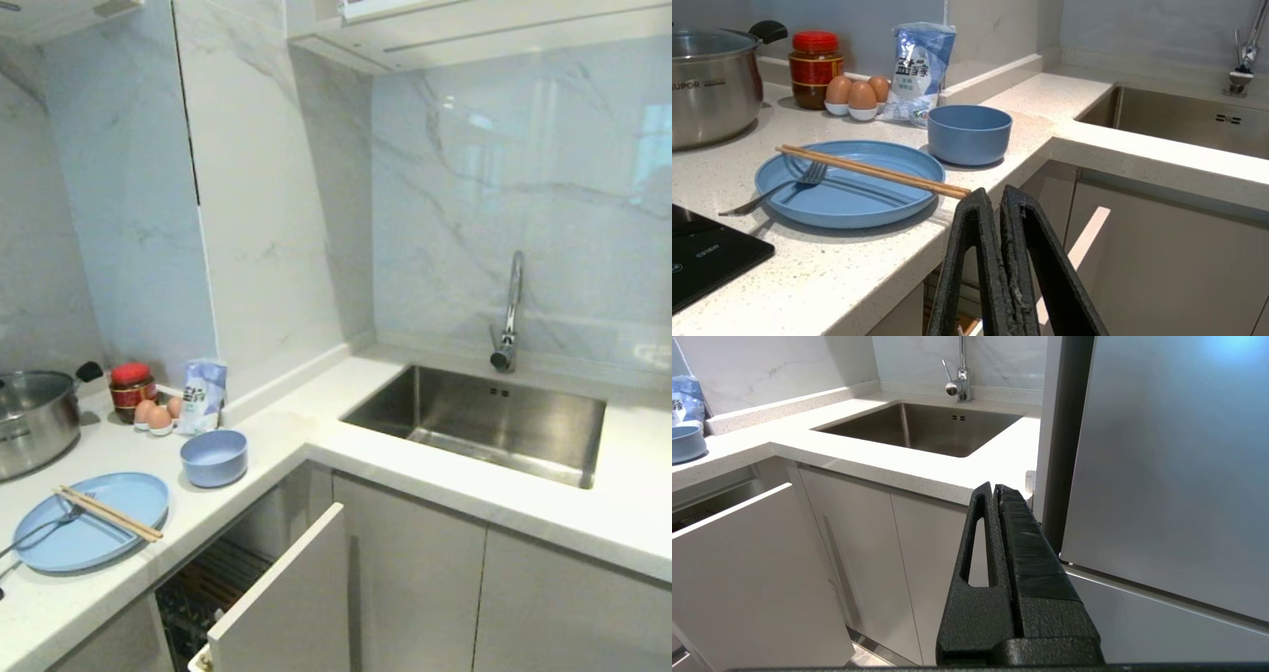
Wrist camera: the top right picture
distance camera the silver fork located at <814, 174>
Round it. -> Roughly 57 centimetres
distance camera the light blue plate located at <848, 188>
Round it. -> Roughly 56 centimetres
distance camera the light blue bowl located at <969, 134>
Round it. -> Roughly 62 centimetres
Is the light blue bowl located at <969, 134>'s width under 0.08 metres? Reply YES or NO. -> NO
